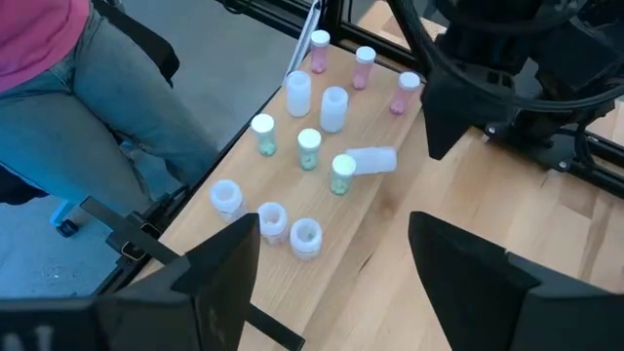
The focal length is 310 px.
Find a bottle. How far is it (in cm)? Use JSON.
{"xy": [365, 54], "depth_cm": 43.3}
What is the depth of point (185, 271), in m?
0.064
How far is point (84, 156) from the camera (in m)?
0.646
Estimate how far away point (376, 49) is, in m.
0.574
